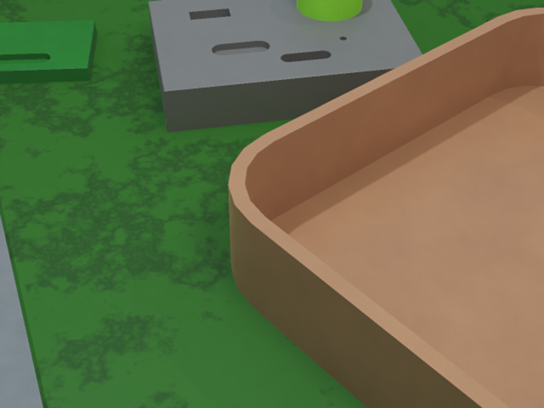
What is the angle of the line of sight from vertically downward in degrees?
49°.
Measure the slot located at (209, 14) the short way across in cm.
1.1 centimetres.
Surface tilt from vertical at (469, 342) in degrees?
90°.
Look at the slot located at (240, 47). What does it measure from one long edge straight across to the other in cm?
1.4 centimetres.
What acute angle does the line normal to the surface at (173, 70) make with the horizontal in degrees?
90°.
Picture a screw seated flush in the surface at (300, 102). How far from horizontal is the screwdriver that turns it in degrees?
0°.
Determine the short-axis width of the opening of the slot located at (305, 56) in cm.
1.0 centimetres.
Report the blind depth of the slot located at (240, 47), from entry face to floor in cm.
0.5 centimetres.
